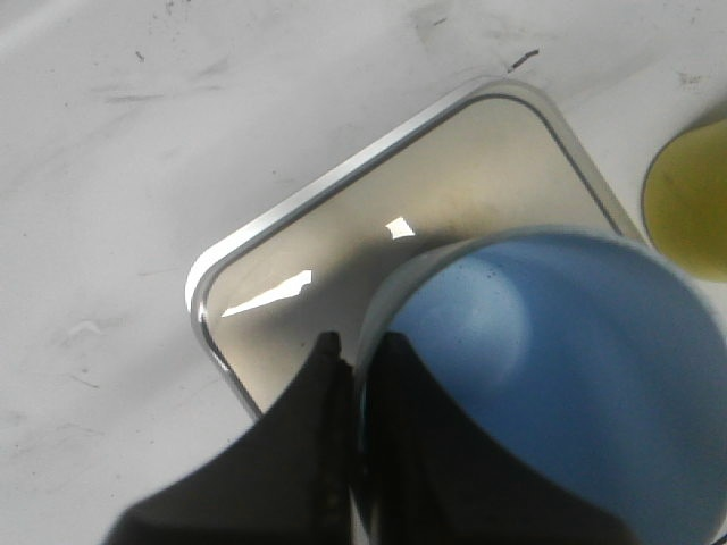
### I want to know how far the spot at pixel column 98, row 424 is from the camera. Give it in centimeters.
Around 21.7 centimeters.

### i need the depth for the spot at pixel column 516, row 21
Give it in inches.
Around 8.8 inches.

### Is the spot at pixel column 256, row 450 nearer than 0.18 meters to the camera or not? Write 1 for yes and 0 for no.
1

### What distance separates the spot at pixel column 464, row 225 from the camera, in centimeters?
Around 18.3 centimeters.

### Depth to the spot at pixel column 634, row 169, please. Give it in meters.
Around 0.225 meters.

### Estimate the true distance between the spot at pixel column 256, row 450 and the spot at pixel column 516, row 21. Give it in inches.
Around 8.1 inches.

